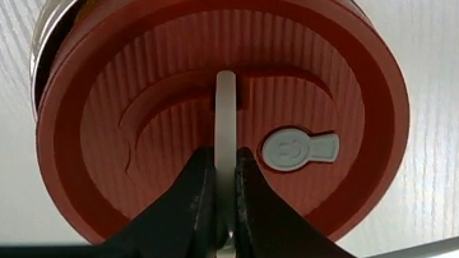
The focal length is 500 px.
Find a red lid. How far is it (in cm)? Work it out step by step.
Position in the image: (126, 105)
Edges: (42, 98), (405, 94)
Apparent span = sqrt((405 - 42)**2 + (98 - 94)**2) = 363 px
Physical span ~ 10.3 cm
Distance = focal length * physical span / apparent span = 500 * 10.3 / 363 = 14.2 cm
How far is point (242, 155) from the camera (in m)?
0.134
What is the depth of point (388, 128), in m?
0.152
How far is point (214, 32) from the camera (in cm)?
13.5
